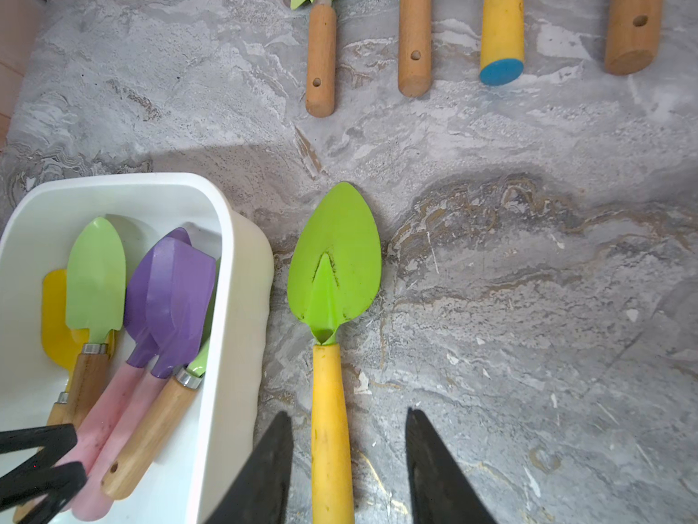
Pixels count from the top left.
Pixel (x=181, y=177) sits 193 mm from the camera.
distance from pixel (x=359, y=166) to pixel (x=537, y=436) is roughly 195 mm
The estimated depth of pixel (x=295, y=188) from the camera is 249 mm.
